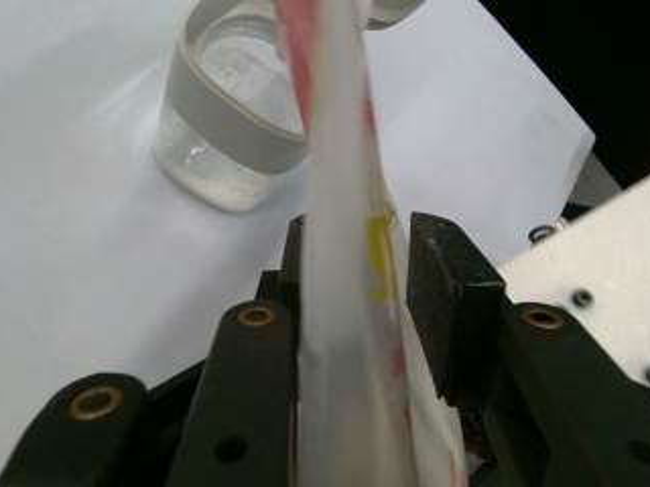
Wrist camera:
When you look at this photo, can you tell me which of the two, the jar at (232, 130) or the spot at (39, 293), is positioned farther away from the camera that took it?
A) the spot at (39, 293)
B) the jar at (232, 130)
A)
Which one is closer to the lens, the spot at (551, 159) or the spot at (230, 74), in this image?
A) the spot at (230, 74)
B) the spot at (551, 159)
A)
is the spot at (252, 258) closer than 200 mm to the camera
A) Yes
B) No
B)
Are the camera and the spot at (82, 335) more than 500 mm apart?
A) No
B) Yes
A)
Between the spot at (230, 74) and the jar at (232, 130), how far is it?
A) 180 mm
B) 101 mm
B)
Give me the range from the camera to the spot at (169, 31).
A) 279 mm
B) 668 mm
C) 1033 mm
D) 432 mm
A)
Tell me the distance from the camera to the spot at (393, 143).
A) 1421 mm
B) 335 mm
C) 690 mm
B)
